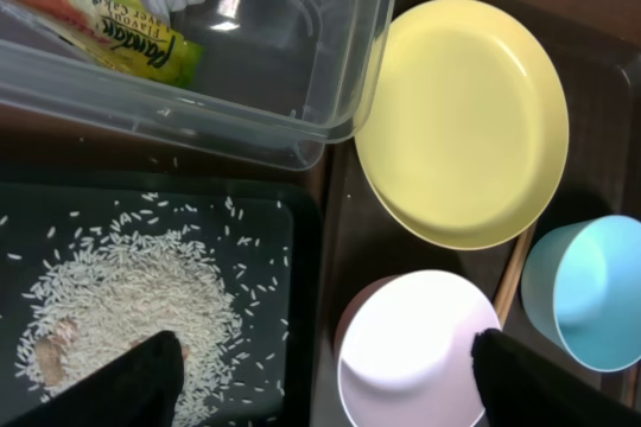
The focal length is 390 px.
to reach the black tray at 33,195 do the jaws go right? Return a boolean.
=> False
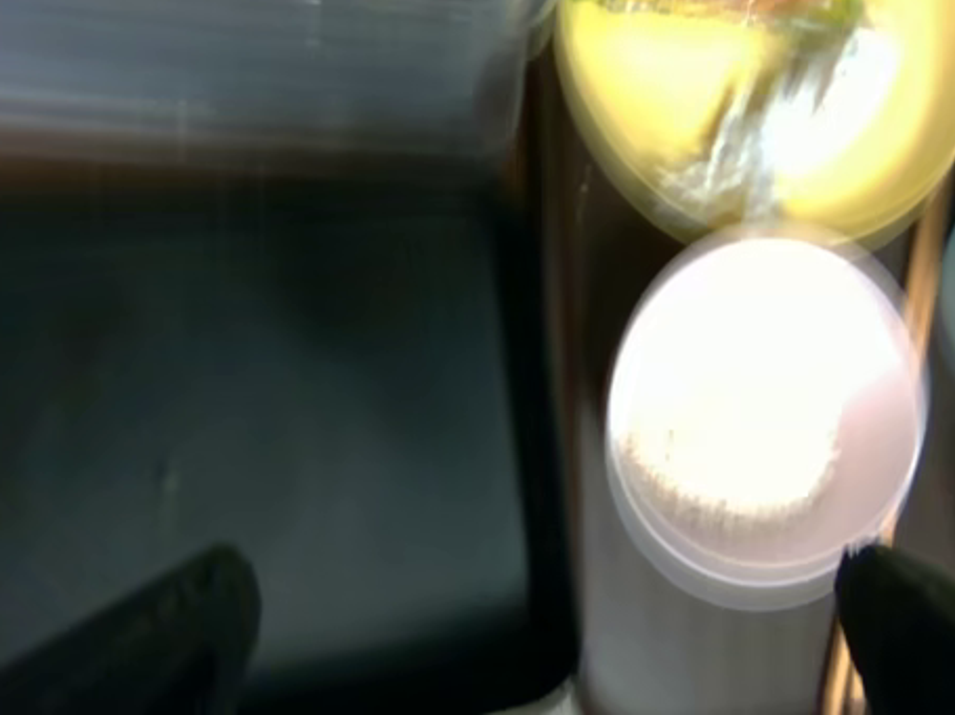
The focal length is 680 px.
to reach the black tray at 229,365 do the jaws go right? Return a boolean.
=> False
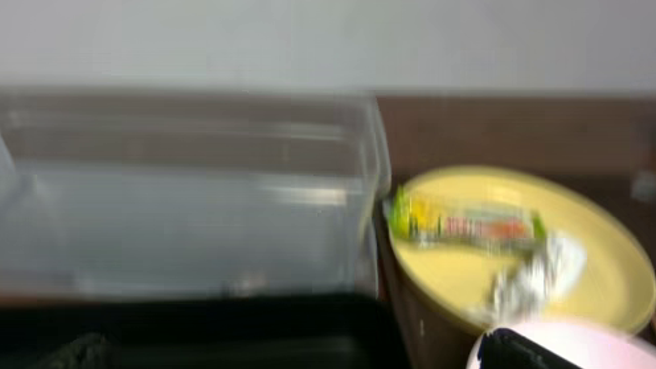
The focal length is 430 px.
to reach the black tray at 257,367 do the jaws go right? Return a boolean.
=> False
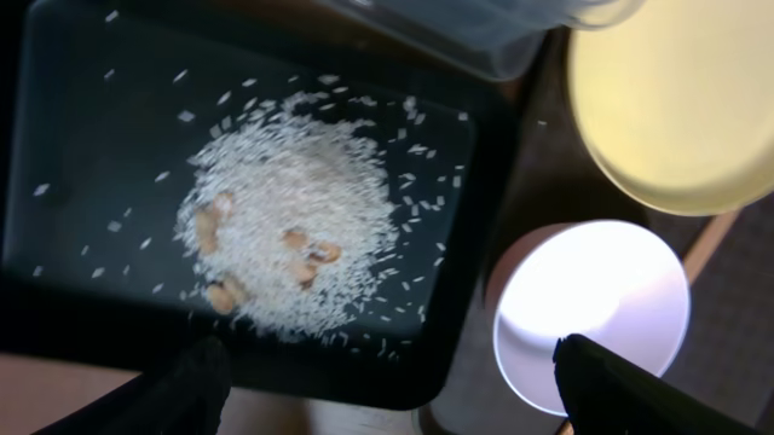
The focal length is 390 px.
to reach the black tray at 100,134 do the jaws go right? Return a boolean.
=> False
